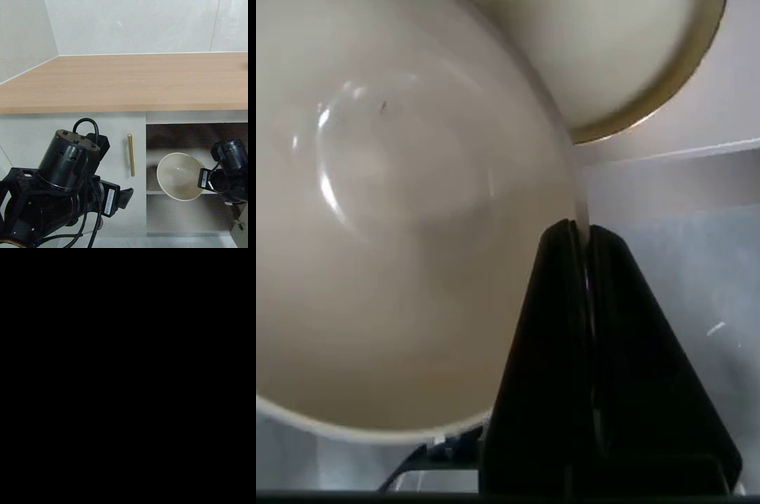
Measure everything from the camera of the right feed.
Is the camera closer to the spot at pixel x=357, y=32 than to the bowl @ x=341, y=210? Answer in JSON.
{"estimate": true}
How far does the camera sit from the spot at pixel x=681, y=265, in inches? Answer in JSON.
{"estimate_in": 23.2}
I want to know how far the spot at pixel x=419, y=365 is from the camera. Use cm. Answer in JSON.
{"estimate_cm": 17.4}
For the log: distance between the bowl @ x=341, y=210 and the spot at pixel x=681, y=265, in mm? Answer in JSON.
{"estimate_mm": 496}
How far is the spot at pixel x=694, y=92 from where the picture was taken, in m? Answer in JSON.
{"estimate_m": 0.216}
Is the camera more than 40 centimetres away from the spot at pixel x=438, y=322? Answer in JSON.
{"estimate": false}
